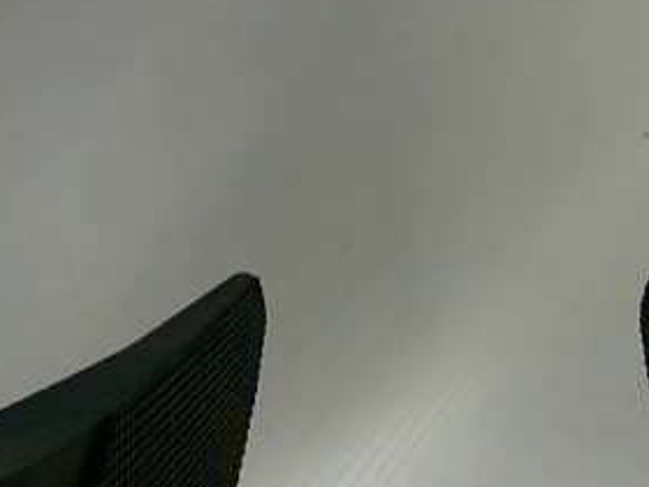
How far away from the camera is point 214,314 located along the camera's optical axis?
0.133 meters

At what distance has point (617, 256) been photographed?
16.33 inches

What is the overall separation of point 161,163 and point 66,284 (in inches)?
2.63

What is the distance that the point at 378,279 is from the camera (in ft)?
1.374

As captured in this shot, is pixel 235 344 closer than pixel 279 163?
Yes

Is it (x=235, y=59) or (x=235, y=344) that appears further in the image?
(x=235, y=59)

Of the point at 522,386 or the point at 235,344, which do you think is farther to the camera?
the point at 522,386

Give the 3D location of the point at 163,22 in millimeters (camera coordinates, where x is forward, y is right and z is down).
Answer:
(427, -72, -102)

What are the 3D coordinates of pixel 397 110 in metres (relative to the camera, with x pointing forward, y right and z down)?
(0.421, 0.034, -0.062)

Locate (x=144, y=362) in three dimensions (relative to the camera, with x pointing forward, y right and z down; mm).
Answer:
(114, -21, 14)

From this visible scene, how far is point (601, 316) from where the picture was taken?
414 mm

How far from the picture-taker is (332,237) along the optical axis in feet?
1.379

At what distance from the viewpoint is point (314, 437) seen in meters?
0.418

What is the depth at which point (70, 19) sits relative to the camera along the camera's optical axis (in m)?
0.429

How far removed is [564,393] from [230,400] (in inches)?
12.08

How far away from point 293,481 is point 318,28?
0.205 metres

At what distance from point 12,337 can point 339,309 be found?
14.2 cm

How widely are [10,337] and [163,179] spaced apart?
0.094m

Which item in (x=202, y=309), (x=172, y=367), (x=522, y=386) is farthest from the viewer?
(x=522, y=386)

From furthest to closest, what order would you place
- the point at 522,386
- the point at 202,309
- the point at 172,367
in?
the point at 522,386
the point at 202,309
the point at 172,367

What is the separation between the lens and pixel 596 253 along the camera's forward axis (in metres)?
0.415

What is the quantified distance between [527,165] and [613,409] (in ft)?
0.394

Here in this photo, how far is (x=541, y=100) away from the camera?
41.9 cm
